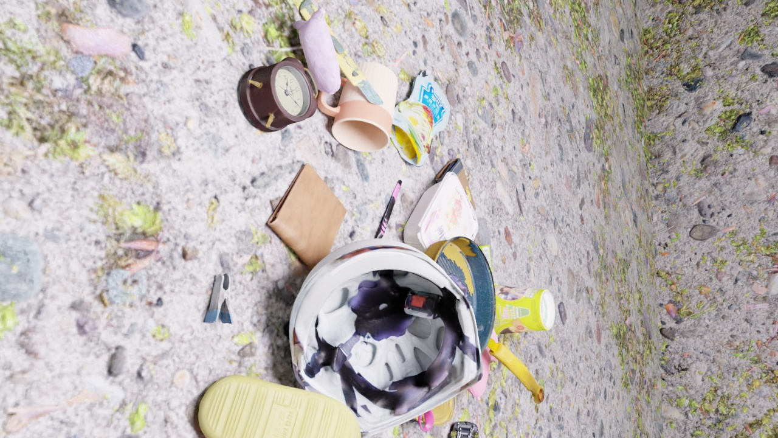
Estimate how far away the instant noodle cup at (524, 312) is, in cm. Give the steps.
Endpoints: (495, 309), (556, 309)
Physical span ≈ 12.2 cm
Apparent span = 556 − 495 = 61 px
Focal length ≈ 560 px
Distance = focal length × physical span / apparent span = 560 × 12.2 / 61 = 112.0 cm
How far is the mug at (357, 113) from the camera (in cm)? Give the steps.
Endpoints: (362, 61), (362, 151)
Physical span ≈ 13.1 cm
Apparent span = 151 − 61 = 90 px
Distance = focal length × physical span / apparent span = 560 × 13.1 / 90 = 81.5 cm
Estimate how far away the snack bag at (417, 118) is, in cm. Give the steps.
Endpoints: (440, 87), (399, 154)
Physical span ≈ 13.9 cm
Apparent span = √((440 − 399)² + (154 − 87)²) = 79 px
Distance = focal length × physical span / apparent span = 560 × 13.9 / 79 = 98.5 cm
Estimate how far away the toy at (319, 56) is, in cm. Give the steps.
Endpoints: (309, 17), (335, 92)
Physical span ≈ 10.7 cm
Apparent span = √((335 − 309)² + (92 − 17)²) = 79 px
Distance = focal length × physical span / apparent span = 560 × 10.7 / 79 = 75.8 cm
